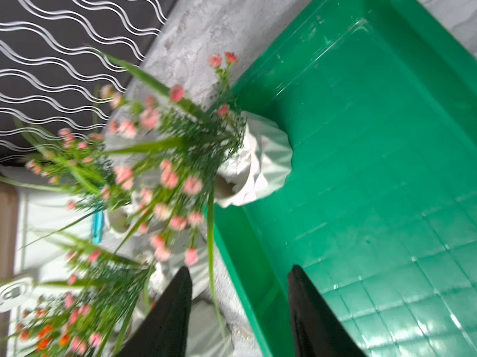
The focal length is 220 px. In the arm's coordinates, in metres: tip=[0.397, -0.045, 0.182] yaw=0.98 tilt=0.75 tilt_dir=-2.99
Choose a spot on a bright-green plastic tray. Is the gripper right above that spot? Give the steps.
Bright-green plastic tray: pixel (437, 268)
Going straight down, the gripper lands at: (327, 214)
Offset right in the picture ≈ 0.087 m
Offset up in the picture ≈ -0.033 m
Picture right, in the arm's axes = (cos(yaw), sin(yaw)) = (cos(0.98), sin(0.98)) = (0.557, 0.830)
Picture up, in the arm's axes = (-sin(yaw), cos(yaw)) = (-0.830, 0.557)
Move = offset right × picture right + offset up × picture up = 0.087 × (0.557, 0.830) + (-0.033) × (-0.830, 0.557) = (0.076, 0.054) m
Goal = tip + move = (0.397, -0.045) + (0.076, 0.054) = (0.473, 0.009) m
Length of the move = √(0.076² + 0.054²) = 0.093 m
Lined up (within 0.02 m)? 0.093 ≥ 0.02, so no
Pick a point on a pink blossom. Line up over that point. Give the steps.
Pink blossom: pixel (176, 93)
Going straight down, the gripper lands at: (327, 214)
Offset right in the picture ≈ -0.052 m
Offset up in the picture ≈ 0.085 m
Picture right, in the arm's axes = (cos(yaw), sin(yaw)) = (cos(0.98), sin(0.98)) = (0.557, 0.830)
Picture up, in the arm's axes = (-sin(yaw), cos(yaw)) = (-0.830, 0.557)
Move = offset right × picture right + offset up × picture up = -0.052 × (0.557, 0.830) + 0.085 × (-0.830, 0.557) = (-0.100, 0.004) m
Goal = tip + move = (0.397, -0.045) + (-0.100, 0.004) = (0.297, -0.041) m
Length of the move = √((-0.100)² + 0.004²) = 0.100 m
Lined up before the move (within 0.02 m)? 0.100 ≥ 0.02, so no
